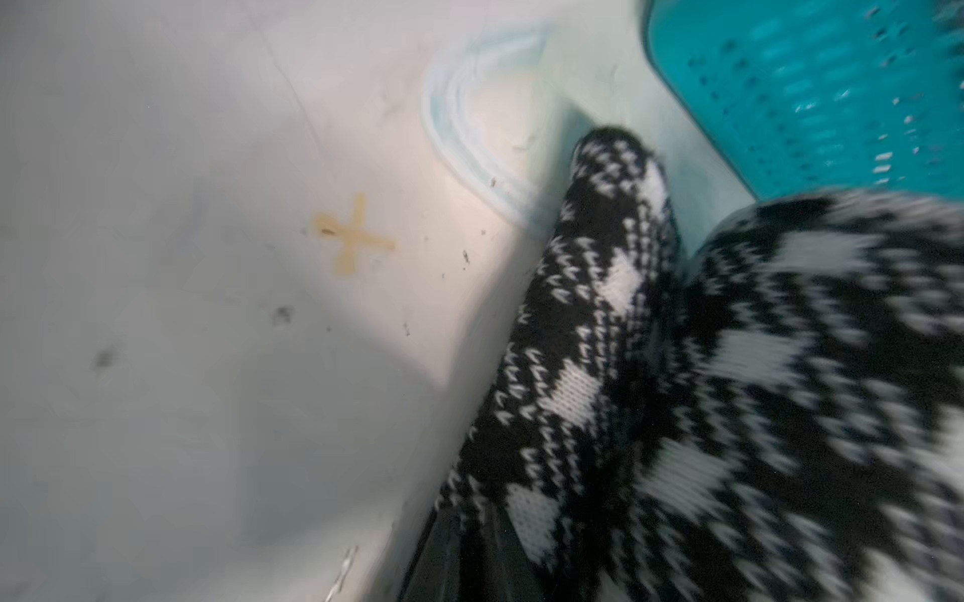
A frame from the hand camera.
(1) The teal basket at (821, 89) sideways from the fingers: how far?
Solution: 5.5 in right to line up with the teal basket at (821, 89).
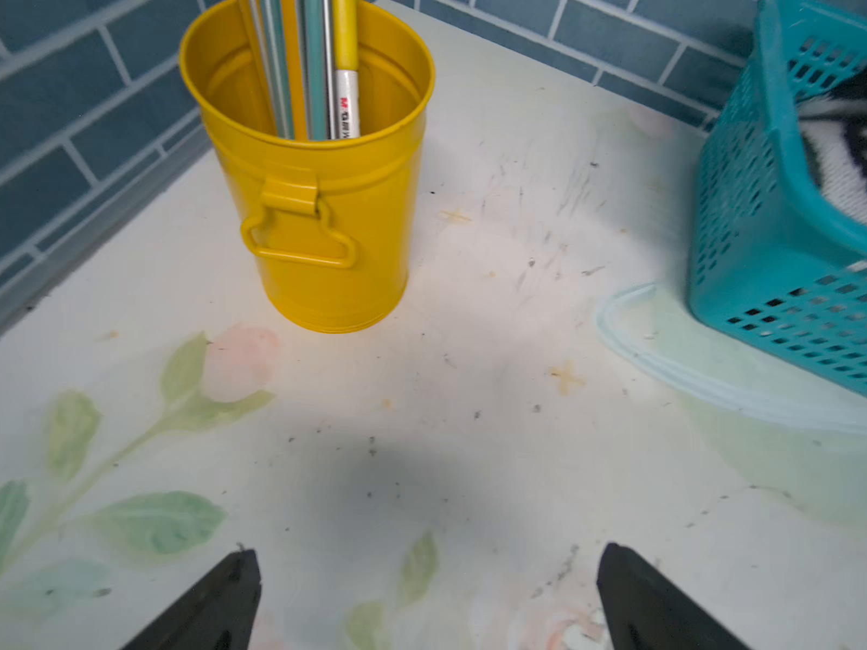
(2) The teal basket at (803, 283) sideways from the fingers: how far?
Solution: 8.2 in right to line up with the teal basket at (803, 283).
